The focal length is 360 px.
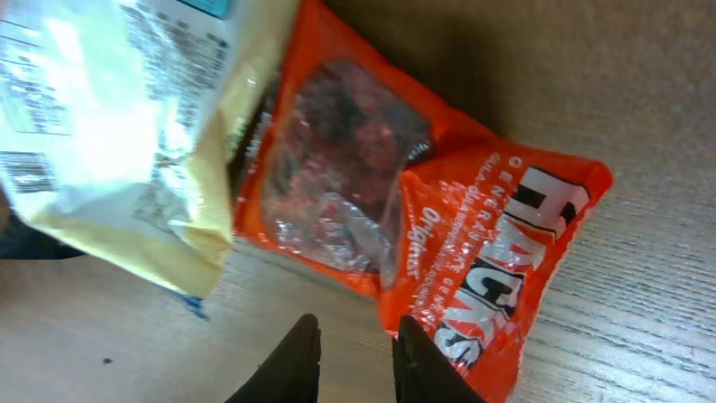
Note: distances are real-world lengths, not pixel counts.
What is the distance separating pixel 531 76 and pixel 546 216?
0.06 meters

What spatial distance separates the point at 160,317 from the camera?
0.24 m

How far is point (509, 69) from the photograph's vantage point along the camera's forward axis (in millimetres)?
137

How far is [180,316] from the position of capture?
0.775 feet

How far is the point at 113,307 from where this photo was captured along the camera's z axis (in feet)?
0.84

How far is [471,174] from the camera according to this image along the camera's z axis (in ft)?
0.37

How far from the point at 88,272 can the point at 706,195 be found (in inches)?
13.48

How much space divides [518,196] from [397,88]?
0.06m

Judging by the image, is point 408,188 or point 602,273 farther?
point 602,273

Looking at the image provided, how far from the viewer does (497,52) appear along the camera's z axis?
136mm

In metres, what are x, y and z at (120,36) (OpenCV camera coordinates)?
(-0.084, -0.059, 0.129)

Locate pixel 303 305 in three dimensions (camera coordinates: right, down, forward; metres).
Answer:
(-0.028, 0.058, 0.201)

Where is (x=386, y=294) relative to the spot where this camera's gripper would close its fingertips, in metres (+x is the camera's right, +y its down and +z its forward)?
(0.012, 0.001, 0.043)

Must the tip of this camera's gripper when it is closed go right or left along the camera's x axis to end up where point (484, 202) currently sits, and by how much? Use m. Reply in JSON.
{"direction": "right", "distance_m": 0.040}

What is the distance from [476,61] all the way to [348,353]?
159 millimetres

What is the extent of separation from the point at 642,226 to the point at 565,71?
66 mm

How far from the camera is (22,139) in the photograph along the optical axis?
0.508ft

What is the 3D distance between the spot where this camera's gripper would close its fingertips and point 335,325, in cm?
10.9

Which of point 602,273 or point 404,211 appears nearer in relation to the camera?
point 404,211

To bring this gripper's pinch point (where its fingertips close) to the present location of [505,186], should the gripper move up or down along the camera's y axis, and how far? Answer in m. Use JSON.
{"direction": "up", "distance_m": 0.039}

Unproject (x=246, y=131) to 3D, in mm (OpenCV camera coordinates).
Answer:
(-46, -29, 154)

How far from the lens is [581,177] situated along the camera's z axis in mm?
99

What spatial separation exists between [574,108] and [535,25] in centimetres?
3.3

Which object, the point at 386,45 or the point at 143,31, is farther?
the point at 386,45

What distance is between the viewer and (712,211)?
129 millimetres
